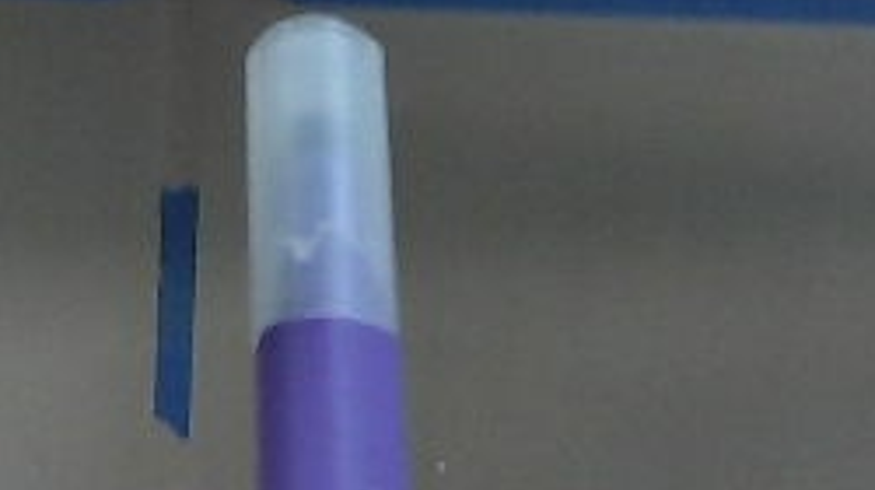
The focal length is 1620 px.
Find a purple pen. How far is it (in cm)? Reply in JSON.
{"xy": [327, 285], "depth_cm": 16.8}
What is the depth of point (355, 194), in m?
0.175
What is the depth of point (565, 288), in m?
0.436
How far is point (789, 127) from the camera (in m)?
0.424
